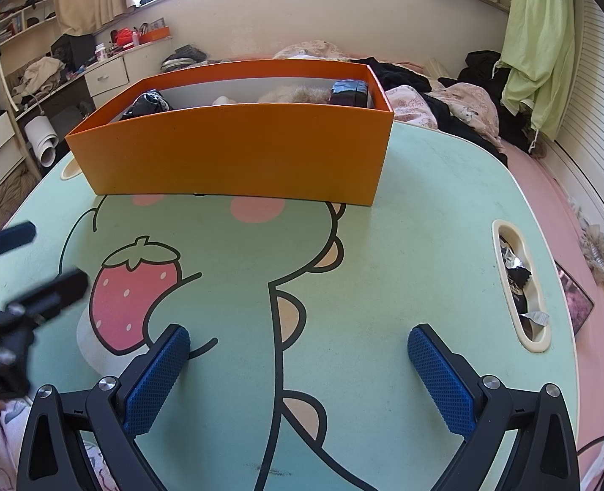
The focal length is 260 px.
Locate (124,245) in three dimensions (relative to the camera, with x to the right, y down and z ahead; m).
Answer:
(-0.119, -0.001, 0.145)

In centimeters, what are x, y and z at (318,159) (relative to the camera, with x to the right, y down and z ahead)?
(0.9, -4.8, 13.9)

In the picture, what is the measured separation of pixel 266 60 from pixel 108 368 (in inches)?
10.20

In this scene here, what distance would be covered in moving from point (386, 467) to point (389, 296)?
84 mm

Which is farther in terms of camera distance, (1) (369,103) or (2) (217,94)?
(2) (217,94)

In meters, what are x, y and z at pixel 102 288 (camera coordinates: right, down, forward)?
(-0.123, 0.025, 0.124)

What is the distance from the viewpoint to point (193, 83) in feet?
0.692

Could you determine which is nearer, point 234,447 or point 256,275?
point 234,447

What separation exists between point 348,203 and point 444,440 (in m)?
0.148

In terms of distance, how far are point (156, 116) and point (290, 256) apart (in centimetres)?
11.2

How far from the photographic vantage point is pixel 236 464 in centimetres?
7.5

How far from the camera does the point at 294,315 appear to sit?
120 mm

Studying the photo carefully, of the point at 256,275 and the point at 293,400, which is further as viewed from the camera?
the point at 256,275

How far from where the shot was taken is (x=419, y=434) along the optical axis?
0.267 feet

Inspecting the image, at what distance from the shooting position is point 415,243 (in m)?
0.148

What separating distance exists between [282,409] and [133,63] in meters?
1.525

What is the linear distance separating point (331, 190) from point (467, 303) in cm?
10.6

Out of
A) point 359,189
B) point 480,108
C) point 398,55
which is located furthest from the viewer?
point 398,55

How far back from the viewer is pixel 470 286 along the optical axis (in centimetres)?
12.8

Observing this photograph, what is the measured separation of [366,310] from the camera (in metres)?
0.121

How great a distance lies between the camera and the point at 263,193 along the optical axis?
16.6 centimetres

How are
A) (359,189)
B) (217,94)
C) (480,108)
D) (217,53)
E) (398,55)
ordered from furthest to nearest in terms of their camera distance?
1. (217,53)
2. (398,55)
3. (480,108)
4. (217,94)
5. (359,189)

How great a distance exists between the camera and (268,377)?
101mm
